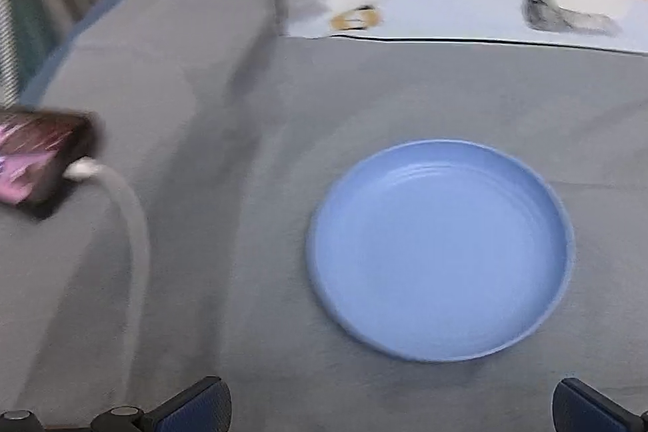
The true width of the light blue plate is 19.6 cm.
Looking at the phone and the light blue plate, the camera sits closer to the phone.
